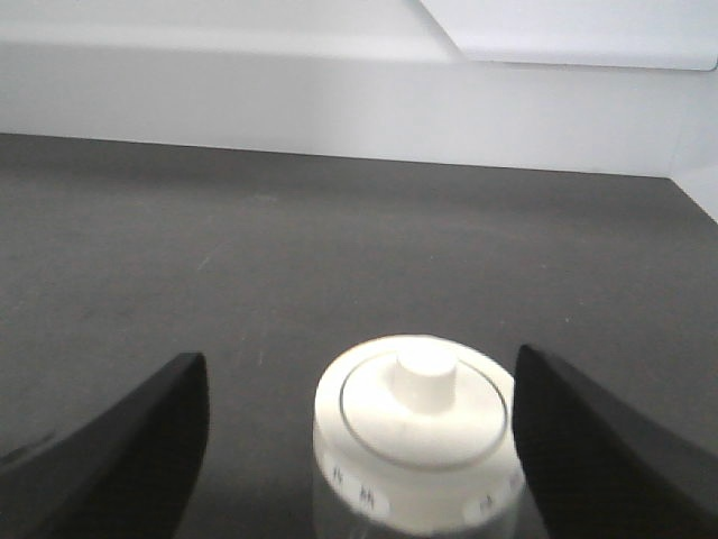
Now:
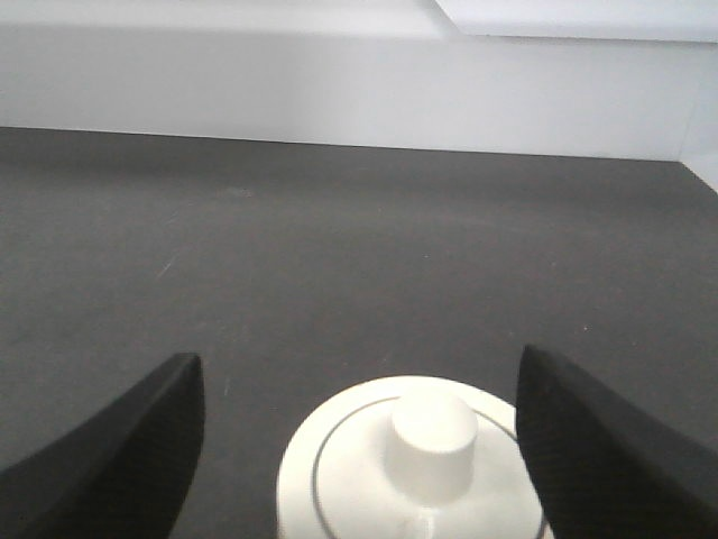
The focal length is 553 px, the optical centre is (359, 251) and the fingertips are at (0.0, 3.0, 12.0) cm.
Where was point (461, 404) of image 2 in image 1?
[449, 350]
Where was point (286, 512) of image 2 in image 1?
[321, 418]
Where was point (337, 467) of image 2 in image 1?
[357, 391]
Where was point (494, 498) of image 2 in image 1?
[469, 413]
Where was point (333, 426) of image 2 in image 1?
[355, 366]
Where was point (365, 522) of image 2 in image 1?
[377, 425]
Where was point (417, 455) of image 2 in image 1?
[414, 379]
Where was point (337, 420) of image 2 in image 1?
[357, 362]
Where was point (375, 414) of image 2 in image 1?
[385, 360]
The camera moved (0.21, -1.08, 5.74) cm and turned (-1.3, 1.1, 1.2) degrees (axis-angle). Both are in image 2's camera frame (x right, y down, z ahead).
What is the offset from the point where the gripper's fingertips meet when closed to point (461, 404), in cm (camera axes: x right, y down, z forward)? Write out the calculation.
Same point in image 1: (449, 350)
Lens distortion: small
Without the rotation = (449, 350) rotated by (1.3, -1.1, -1.2) degrees = (440, 335)
Parallax in y = 335 - 404 = -69 px
Pixels from centre = 335 - 251 = 84 px
Depth = (focal length × move down - pixels from centre × move ahead) / parallax = (553 × (-1.08) - 84 × 5.74) / (-69) = (-597.24 - 482.16) / (-69) = -1079.4 / (-69) = 15.6 cm
Right of the camera = (x - centre x) × depth / focal length = (461 - 359) × 15.6 / 553 = 2.9 cm
Down from the camera = (y - centre y) × depth / focal length = (404 - 251) × 15.6 / 553 = 4.3 cm
Offset = (right, down, depth) - fingertips = (2.9, 4.3, 15.6) - (0.0, 3.0, 12.0) = (2.9, 1.3, 3.6) cm
Is that point where the fingertips would close? no
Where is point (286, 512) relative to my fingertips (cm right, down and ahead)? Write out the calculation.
Same point in image 1: (321, 418)
Lens distortion: small
Without the rotation = (321, 418) rotated by (1.3, -1.1, -1.2) degrees = (314, 405)
Parallax in y = 405 - 512 = -107 px
Pixels from centre = 405 - 251 = 154 px
Depth = (focal length × move down - pixels from centre × move ahead) / parallax = (553 × (-1.08) - 154 × 5.74) / (-107) = (-597.24 - 883.96) / (-107) = -1481.2 / (-107) = 13.8 cm
Right of the camera = (x - centre x) × depth / focal length = (286 - 359) × 13.8 / 553 = -1.8 cm
Down from the camera = (y - centre y) × depth / focal length = (512 - 251) × 13.8 / 553 = 6.5 cm
Offset = (right, down, depth) - fingertips = (-1.8, 6.5, 13.8) - (0.0, 3.0, 12.0) = (-1.8, 3.5, 1.8) cm
Is that point where the fingertips would close? no
